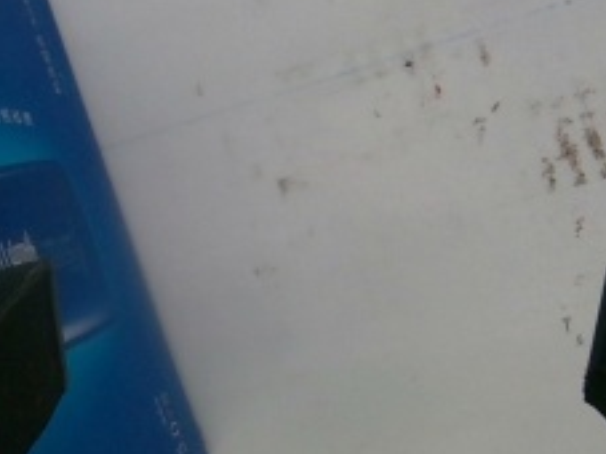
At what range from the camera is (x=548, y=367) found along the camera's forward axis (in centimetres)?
27.4

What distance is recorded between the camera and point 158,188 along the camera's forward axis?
0.893ft

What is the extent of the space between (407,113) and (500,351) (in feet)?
0.39

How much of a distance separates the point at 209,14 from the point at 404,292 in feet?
0.51

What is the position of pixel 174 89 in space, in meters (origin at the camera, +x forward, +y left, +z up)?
(0.266, 0.059, 0.063)

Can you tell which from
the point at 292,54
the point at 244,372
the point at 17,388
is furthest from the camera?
the point at 244,372

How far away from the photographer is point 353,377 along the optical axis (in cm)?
27.9

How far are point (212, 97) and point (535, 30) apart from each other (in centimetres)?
14.3

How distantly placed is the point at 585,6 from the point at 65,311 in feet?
0.79

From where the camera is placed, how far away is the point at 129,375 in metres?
0.23

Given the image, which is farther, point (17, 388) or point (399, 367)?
point (399, 367)

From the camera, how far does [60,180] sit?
0.22 m

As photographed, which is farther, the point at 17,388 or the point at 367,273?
the point at 367,273

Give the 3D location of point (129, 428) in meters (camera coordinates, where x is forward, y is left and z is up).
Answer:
(0.215, 0.066, -0.077)

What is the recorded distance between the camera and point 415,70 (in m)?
0.26

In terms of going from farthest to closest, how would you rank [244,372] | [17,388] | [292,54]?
1. [244,372]
2. [292,54]
3. [17,388]

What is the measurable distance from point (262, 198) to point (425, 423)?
5.25 inches

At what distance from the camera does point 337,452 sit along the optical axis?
28.5 centimetres

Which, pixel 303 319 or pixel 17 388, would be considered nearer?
pixel 17 388

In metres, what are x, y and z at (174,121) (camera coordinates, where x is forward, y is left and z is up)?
(0.268, 0.060, 0.049)

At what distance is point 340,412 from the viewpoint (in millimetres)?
282

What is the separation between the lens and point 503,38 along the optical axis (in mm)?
257

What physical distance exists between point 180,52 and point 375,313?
5.93 inches
